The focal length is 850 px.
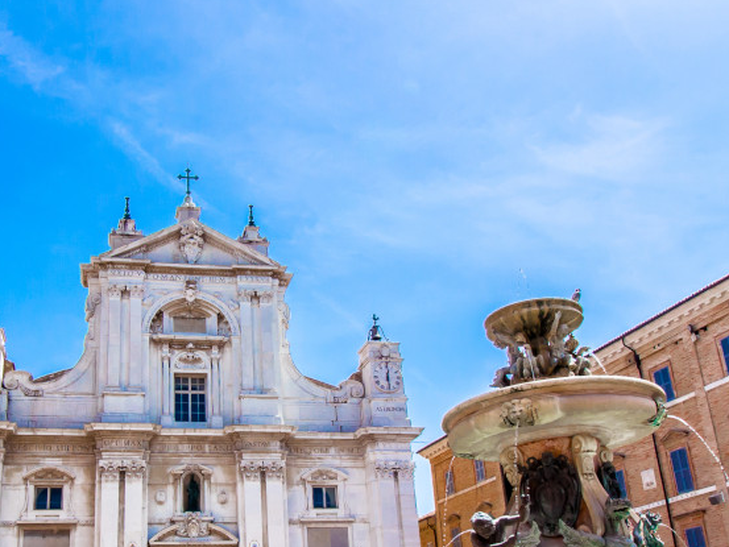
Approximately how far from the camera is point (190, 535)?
1175 inches

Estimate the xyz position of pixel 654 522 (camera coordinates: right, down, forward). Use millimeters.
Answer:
(3115, 2681, 8792)

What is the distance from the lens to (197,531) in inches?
1179

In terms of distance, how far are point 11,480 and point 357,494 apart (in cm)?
1262

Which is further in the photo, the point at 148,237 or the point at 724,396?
the point at 148,237

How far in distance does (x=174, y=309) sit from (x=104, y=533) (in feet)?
31.0

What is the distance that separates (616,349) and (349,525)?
39.1 feet

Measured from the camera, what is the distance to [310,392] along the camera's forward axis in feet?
113

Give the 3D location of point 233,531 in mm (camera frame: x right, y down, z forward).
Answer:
(-4796, 9519, 30353)

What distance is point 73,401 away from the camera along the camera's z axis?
3209 centimetres

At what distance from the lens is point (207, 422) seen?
3243 cm

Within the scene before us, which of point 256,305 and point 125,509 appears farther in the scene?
point 256,305

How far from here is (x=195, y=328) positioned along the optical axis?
34.5 metres

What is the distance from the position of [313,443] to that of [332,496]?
2187 mm

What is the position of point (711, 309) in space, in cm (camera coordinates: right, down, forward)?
(1111, 120, 2698)

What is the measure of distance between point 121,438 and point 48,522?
3810mm

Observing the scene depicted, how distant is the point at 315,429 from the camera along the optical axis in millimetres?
33850

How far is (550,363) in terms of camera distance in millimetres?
10235

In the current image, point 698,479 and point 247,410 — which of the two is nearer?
point 698,479

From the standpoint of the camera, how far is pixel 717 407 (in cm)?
2595

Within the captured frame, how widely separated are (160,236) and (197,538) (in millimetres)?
12516

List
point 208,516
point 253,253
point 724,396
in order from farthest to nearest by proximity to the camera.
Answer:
point 253,253 → point 208,516 → point 724,396

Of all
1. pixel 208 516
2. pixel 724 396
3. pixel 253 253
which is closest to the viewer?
pixel 724 396
